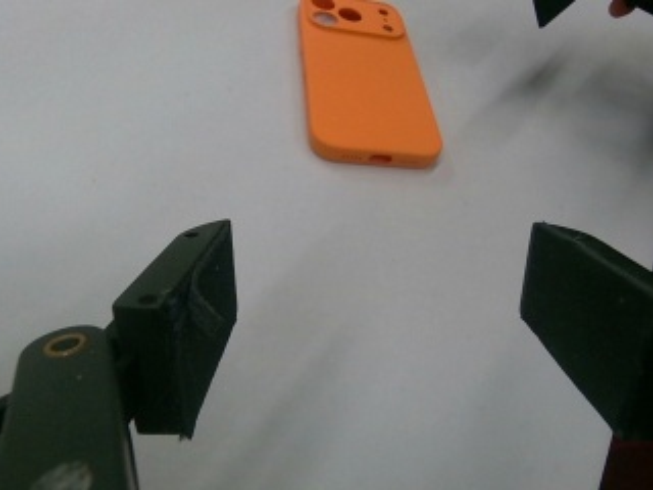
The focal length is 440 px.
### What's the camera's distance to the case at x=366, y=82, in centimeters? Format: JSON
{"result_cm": 26.3}

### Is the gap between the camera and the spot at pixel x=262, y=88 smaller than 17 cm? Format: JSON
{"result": false}

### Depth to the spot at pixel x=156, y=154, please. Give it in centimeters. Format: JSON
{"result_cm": 21.8}

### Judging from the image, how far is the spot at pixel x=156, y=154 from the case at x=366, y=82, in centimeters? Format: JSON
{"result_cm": 12.8}

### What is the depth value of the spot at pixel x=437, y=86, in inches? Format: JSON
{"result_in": 11.6}

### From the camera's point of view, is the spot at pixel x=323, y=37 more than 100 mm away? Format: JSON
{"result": true}

